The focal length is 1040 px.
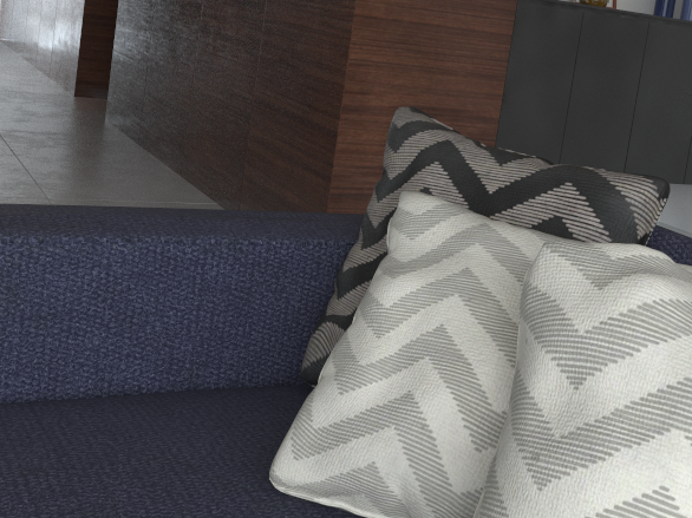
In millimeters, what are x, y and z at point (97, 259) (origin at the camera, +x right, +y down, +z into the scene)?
(-308, -2, 1325)

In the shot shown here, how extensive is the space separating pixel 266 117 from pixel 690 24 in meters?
1.52

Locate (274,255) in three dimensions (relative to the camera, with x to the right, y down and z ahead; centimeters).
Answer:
(-10, -1, 143)

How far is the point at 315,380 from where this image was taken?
4.65ft

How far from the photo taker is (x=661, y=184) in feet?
4.20

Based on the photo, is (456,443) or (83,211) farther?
(83,211)

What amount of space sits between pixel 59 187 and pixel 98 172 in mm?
353

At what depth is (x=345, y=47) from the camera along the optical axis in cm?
297

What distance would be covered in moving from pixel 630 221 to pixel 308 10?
2129 millimetres

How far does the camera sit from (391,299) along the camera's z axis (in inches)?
45.4

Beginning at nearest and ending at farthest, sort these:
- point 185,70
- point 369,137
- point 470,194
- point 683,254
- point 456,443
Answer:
1. point 456,443
2. point 683,254
3. point 470,194
4. point 369,137
5. point 185,70

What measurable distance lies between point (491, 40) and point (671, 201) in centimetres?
141

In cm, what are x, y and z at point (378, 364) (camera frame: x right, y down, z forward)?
(3, 11, 111)

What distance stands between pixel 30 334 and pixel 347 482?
48 centimetres

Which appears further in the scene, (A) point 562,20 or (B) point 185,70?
(B) point 185,70

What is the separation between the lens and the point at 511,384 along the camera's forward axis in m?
0.98

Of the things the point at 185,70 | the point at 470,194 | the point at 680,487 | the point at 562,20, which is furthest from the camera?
the point at 185,70

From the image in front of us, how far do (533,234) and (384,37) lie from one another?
1.90 meters

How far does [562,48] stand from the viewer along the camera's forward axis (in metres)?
3.31

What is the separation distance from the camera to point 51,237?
4.26ft

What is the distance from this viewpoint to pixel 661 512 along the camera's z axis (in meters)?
0.83

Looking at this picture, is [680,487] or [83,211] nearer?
[680,487]

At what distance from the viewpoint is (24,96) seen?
5980 millimetres
